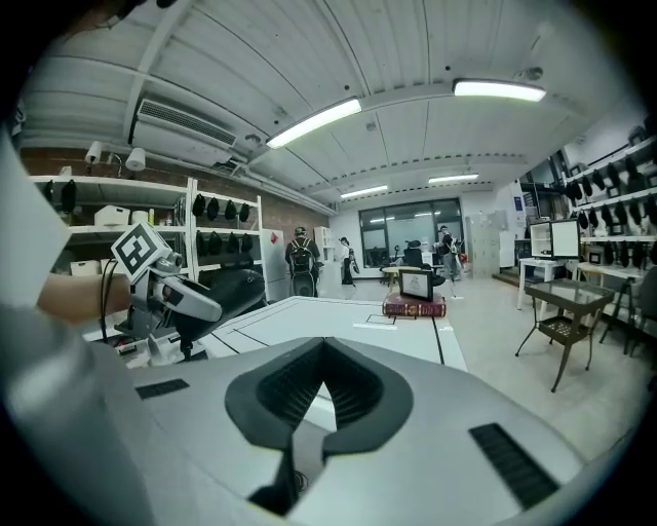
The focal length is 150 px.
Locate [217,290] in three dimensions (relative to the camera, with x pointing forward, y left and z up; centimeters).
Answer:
(19.5, 16.2, -4.4)

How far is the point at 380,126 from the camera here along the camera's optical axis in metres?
1.91

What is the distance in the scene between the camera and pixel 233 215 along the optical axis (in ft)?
5.72

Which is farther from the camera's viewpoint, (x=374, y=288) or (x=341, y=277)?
(x=341, y=277)

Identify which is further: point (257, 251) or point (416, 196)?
point (416, 196)

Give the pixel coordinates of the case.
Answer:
[211, 293]

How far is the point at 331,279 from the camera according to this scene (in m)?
4.44

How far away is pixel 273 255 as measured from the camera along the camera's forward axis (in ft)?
8.04

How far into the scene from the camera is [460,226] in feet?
13.16

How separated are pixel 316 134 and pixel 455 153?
9.455 ft

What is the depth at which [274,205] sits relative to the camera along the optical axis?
3.42m

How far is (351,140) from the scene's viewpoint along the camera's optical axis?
226.2 centimetres

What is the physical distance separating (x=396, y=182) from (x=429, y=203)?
138.1cm

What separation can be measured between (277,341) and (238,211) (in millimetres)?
2184

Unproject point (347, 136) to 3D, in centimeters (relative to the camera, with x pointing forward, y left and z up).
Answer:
(214.9, -31.3, 204.4)

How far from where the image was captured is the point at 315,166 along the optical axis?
3083 millimetres

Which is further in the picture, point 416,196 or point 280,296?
point 416,196

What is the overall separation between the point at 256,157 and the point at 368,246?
13.210ft
